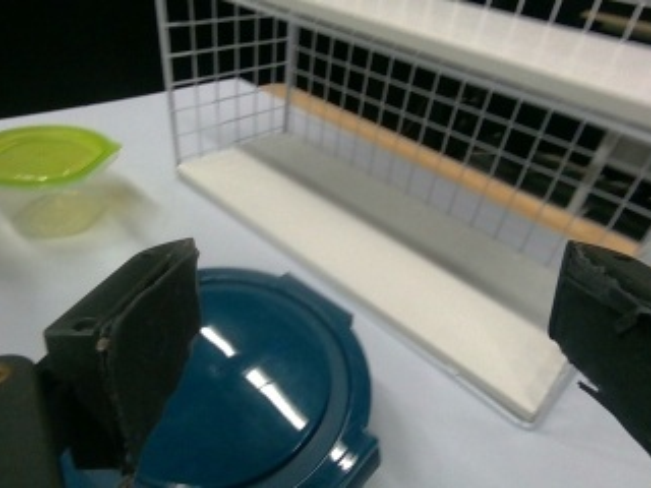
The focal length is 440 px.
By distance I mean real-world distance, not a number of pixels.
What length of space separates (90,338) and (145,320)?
1.2 centimetres

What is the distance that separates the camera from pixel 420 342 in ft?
1.014

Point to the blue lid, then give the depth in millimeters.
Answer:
[257, 405], 193 millimeters

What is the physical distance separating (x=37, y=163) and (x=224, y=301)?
22.9 centimetres

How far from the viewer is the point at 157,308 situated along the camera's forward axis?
0.076 m

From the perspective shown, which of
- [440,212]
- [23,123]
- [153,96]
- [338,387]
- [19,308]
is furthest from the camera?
[153,96]

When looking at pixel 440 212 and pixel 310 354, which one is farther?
pixel 440 212

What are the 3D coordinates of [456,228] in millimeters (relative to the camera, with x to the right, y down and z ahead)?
(125, -14, 419)

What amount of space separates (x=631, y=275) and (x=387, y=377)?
0.234m

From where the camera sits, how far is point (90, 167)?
1.145 ft

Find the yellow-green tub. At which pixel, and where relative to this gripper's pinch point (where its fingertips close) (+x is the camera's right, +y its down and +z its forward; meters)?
[37,167], offset (-0.237, -0.069, 0.236)

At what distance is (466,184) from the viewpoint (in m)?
0.521

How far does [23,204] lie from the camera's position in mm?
390

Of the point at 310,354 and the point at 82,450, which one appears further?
the point at 310,354

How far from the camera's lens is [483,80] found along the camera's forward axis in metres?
0.213

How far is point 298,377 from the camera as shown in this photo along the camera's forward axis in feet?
0.677

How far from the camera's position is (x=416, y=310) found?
0.328 meters

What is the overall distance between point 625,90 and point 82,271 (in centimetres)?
36.2

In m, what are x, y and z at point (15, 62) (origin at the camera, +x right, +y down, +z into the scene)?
(-0.492, -0.289, 0.701)
